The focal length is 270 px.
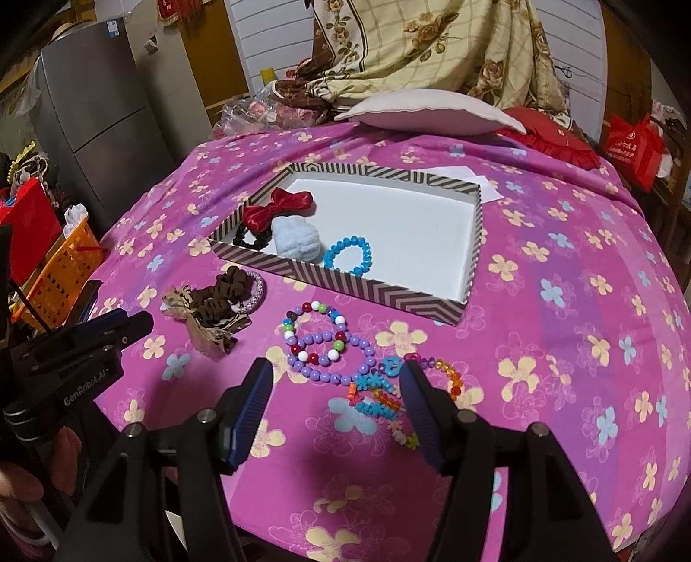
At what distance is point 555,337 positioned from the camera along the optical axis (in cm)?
19.8

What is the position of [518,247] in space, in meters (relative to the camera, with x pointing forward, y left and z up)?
(0.281, -0.243, 0.064)

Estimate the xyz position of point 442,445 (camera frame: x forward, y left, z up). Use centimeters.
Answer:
(6.6, -3.3, -4.5)

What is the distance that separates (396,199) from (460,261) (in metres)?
0.15

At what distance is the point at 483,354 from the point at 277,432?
7.66 inches

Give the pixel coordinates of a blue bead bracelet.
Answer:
(349, 255)

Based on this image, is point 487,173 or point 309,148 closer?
point 487,173

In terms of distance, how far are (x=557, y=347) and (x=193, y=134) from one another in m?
1.97

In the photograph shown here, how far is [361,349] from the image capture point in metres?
0.24

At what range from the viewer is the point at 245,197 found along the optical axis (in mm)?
436

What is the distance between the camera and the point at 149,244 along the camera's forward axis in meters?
0.42

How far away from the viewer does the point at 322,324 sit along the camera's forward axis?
0.854ft

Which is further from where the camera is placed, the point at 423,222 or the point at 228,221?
the point at 228,221

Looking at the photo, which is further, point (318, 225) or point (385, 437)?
point (318, 225)

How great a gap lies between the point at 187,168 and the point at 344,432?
2.744 ft

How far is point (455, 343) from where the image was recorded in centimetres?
22.3

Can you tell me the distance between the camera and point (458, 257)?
0.930 ft

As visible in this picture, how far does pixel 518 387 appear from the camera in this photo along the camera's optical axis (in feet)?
0.59
